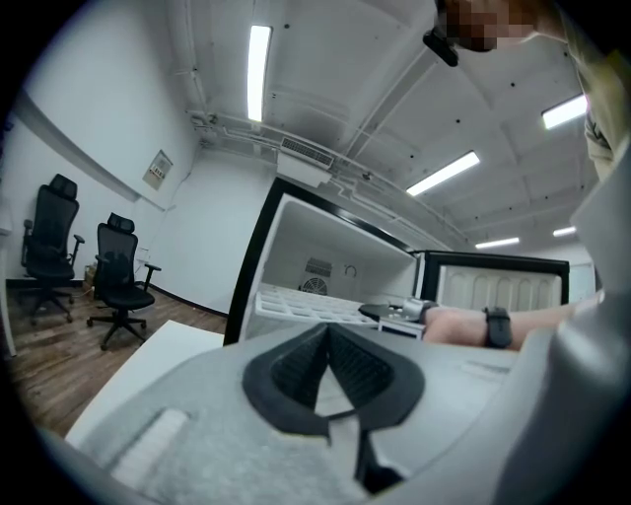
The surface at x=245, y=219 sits 2.59 m from the camera.
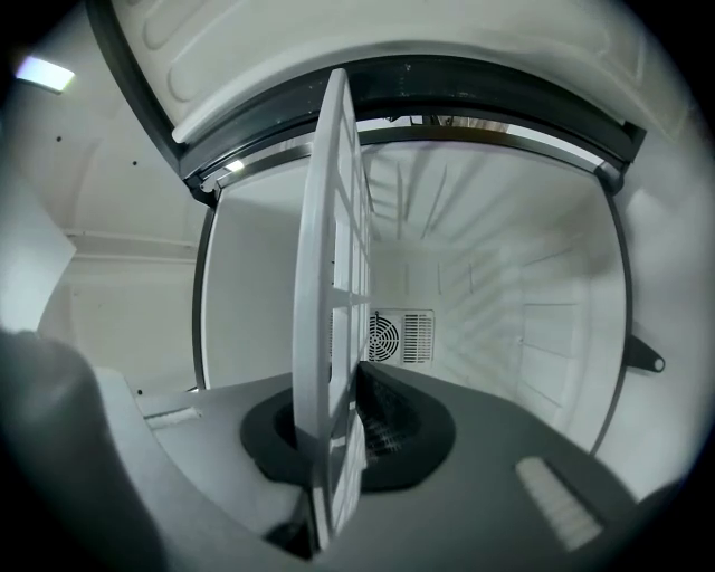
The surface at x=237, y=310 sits 0.18 m from the camera.
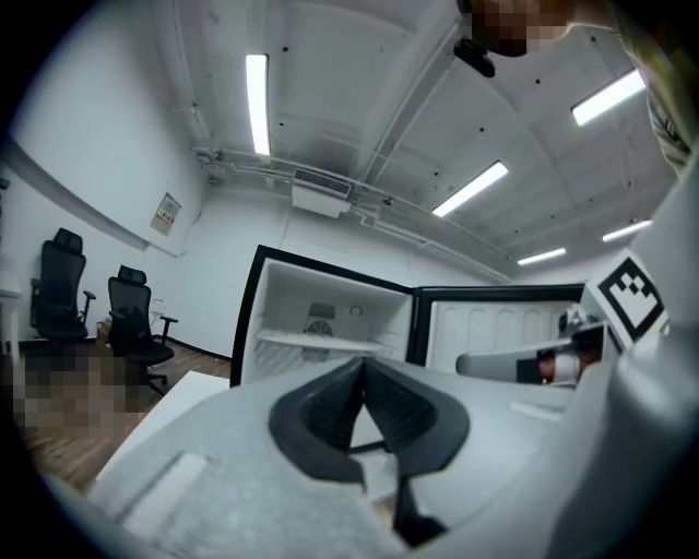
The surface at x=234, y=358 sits 0.25 m from the camera.
